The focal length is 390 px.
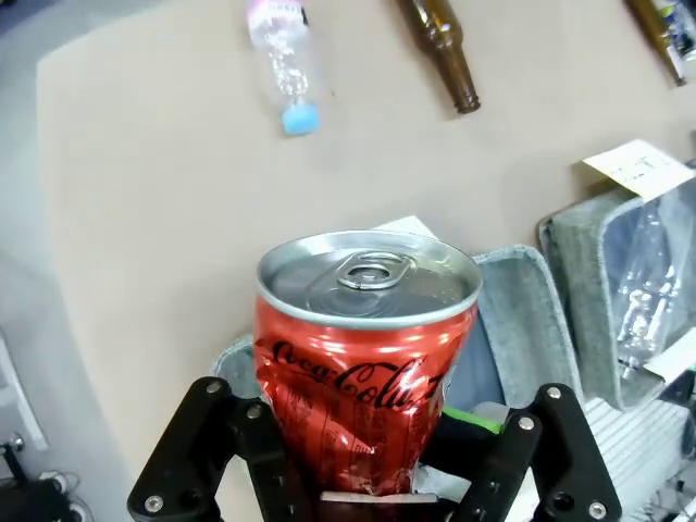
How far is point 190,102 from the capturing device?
0.346 meters

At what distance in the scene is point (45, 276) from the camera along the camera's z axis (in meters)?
0.319

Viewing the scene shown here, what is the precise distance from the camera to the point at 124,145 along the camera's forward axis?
1.098 feet

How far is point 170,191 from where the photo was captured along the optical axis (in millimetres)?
343

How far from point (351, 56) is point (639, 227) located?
40.8 cm

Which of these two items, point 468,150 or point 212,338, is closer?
point 212,338

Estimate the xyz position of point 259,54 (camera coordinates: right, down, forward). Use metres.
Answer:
(-0.092, -0.217, 0.356)

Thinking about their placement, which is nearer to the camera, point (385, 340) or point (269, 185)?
point (385, 340)

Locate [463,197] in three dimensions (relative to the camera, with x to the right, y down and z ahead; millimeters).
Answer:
(118, -72, 389)

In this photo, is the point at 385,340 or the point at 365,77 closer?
the point at 385,340

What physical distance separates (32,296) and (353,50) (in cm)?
42.8

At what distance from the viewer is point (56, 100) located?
319 millimetres

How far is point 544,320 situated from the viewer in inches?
12.58

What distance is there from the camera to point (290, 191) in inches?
14.22

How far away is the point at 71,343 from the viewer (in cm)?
32.4

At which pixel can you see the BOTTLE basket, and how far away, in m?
(522, 315), 0.352 m

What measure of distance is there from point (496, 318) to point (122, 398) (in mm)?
386

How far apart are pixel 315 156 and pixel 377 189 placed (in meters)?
0.068
